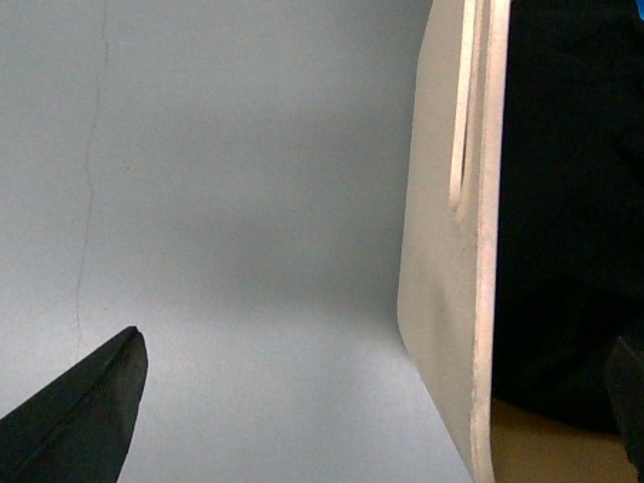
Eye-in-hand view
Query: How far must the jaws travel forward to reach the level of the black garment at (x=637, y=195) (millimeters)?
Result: 175
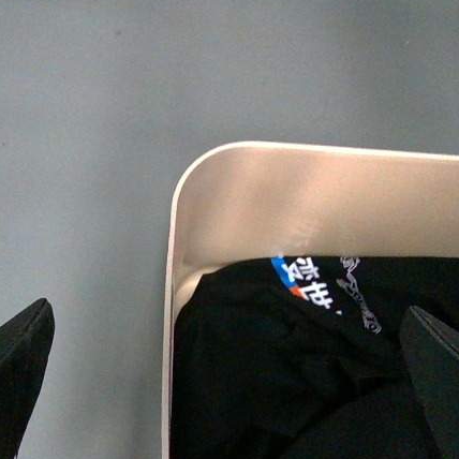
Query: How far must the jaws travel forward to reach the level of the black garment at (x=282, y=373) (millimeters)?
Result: 196
